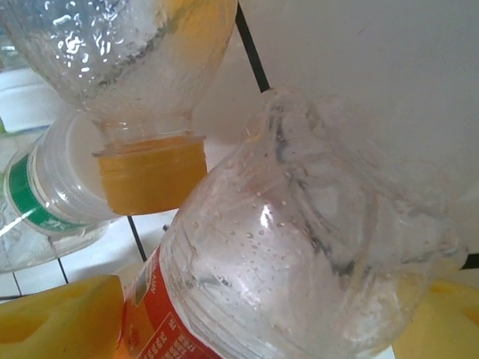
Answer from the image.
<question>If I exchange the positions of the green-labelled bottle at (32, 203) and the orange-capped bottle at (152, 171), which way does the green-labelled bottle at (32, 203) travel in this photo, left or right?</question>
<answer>Right.</answer>
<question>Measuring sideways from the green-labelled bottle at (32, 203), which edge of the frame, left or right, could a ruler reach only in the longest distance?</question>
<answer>Right.</answer>
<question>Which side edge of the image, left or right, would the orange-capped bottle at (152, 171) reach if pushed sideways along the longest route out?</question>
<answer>Right.</answer>
